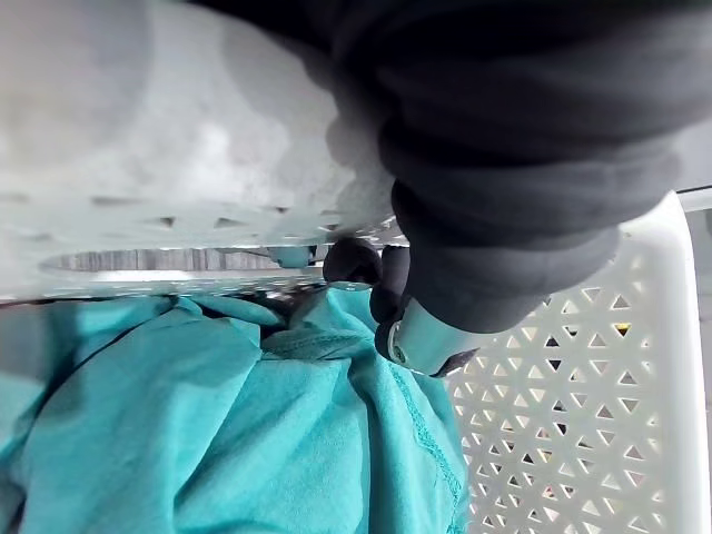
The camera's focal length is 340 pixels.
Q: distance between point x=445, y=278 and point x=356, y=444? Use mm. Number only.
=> 74
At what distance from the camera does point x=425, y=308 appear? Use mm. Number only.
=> 73
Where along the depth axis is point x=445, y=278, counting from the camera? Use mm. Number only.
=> 63
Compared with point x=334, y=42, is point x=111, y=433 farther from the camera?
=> yes
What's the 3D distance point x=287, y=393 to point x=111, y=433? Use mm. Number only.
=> 48
